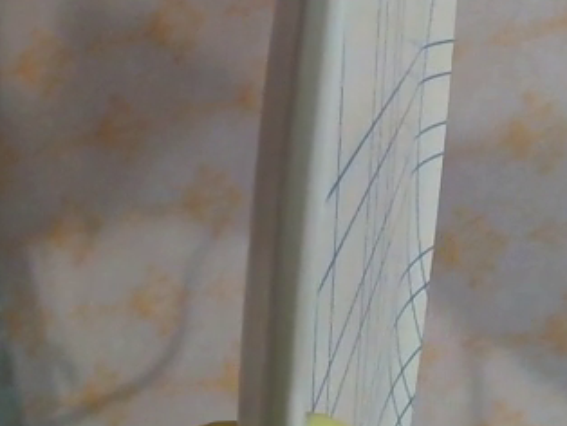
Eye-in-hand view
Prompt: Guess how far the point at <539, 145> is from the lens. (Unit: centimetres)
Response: ~50 centimetres

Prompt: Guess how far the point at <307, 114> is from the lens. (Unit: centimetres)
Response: ~6 centimetres

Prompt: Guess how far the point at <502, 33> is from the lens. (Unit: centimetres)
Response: ~50 centimetres

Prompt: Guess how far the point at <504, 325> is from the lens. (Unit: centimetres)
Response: ~51 centimetres

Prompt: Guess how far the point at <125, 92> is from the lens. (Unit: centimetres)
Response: ~57 centimetres

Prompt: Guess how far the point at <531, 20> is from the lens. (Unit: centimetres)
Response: ~50 centimetres

